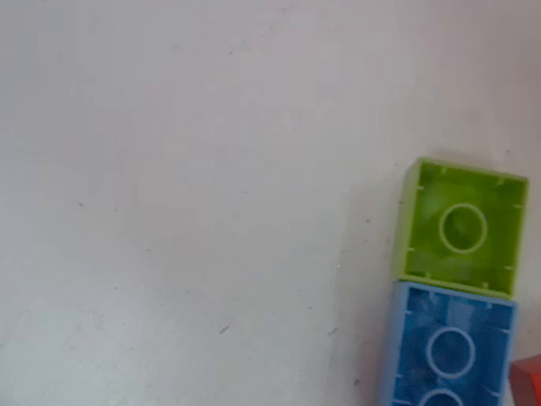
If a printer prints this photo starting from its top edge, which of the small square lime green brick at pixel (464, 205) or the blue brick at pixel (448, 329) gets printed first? the small square lime green brick
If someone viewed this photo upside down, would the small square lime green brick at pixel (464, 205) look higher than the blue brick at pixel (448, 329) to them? no
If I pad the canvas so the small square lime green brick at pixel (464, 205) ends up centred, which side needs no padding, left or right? left
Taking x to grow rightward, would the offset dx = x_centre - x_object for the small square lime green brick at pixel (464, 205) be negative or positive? negative
